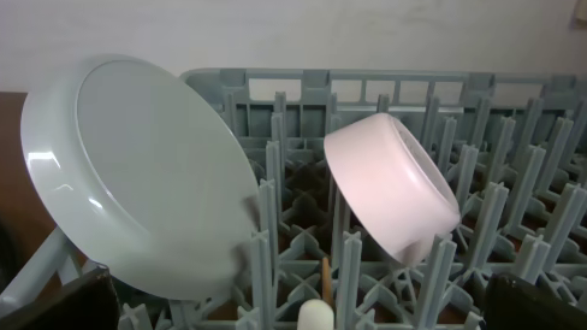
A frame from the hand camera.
Along where the gripper points, the separation between its tips and the white round plate seen at <144, 182> is 0.119m.
To be in line with the white round plate seen at <144, 182>, the fingertips should slide 0.088m to the left.
